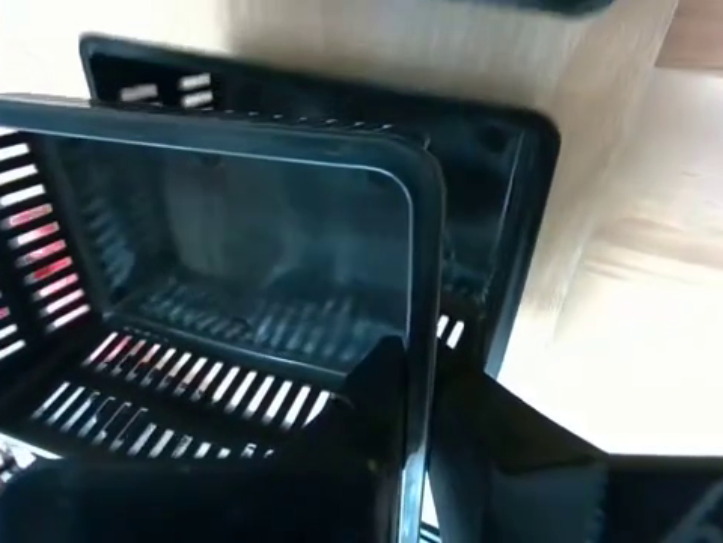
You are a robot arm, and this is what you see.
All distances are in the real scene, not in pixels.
Measure point [264, 308] to point [640, 59], straight line.
roughly 15.8 cm
Estimate depth: point [583, 284].
roughly 22.6 cm
Quick one: depth of point [640, 59]?
roughly 14.7 cm
Compare point [264, 308] with point [627, 41]: which one is closer to the camera?
point [627, 41]
If you measured straight from point [392, 103] to point [398, 150] with a ruler, what would you get?
roughly 10.2 cm
Is point [398, 150] further away from the camera than point [567, 202]?
no
Point [392, 103] — depth?
roughly 17.3 cm
What is the distance between point [583, 284] and point [567, 202], measured point to point?
roughly 6.5 cm
